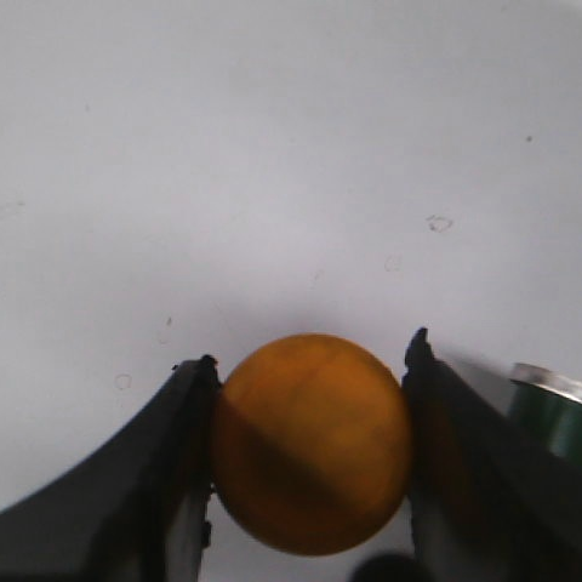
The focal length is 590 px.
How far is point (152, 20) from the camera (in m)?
0.227
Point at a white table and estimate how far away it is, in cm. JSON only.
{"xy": [284, 146], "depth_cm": 22.3}
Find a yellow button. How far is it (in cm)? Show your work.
Pixel: (312, 443)
Endpoints: (311, 334), (311, 555)
Size in pixels = 555 - 334 = 221 px
Real size: about 4.1 cm
Depth = focal length * real size / size in pixels = 590 * 4.1 / 221 = 10.9 cm
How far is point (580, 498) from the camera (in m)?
0.072
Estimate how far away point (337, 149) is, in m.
0.224
